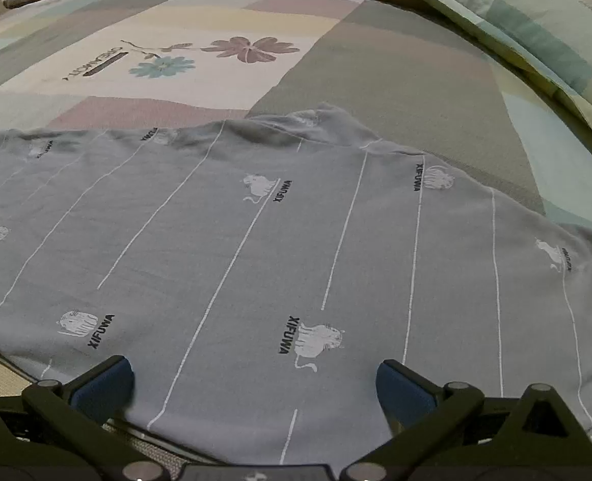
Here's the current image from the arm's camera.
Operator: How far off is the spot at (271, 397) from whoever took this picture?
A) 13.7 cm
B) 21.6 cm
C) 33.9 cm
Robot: A
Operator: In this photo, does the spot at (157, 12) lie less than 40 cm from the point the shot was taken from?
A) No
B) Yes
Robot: A
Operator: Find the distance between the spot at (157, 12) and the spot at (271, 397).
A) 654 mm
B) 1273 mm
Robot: A
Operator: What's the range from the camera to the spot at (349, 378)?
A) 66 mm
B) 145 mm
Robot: B
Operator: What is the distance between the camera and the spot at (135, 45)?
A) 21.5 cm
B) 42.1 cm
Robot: B
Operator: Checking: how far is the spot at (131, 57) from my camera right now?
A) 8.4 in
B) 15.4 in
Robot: B
